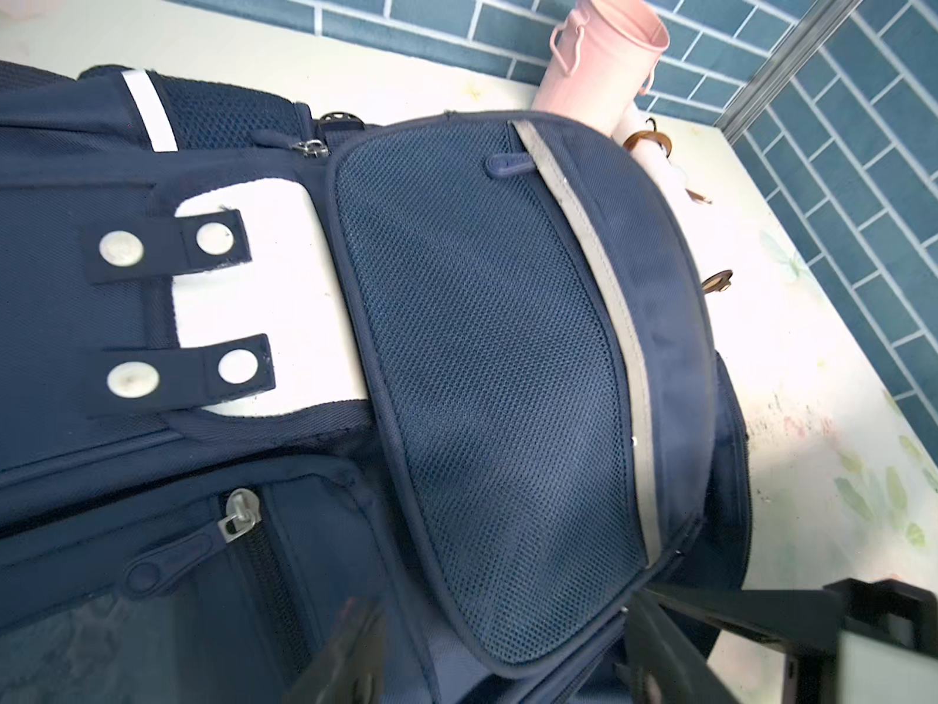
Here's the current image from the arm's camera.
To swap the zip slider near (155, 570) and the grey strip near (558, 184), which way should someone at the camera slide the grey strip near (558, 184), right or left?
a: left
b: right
a
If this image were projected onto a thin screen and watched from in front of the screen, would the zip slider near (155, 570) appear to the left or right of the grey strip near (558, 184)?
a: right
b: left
b
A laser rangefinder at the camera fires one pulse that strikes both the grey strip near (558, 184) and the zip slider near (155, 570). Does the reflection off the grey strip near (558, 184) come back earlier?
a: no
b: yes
a
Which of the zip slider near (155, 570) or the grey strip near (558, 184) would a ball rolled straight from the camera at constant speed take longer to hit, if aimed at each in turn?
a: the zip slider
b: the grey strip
b
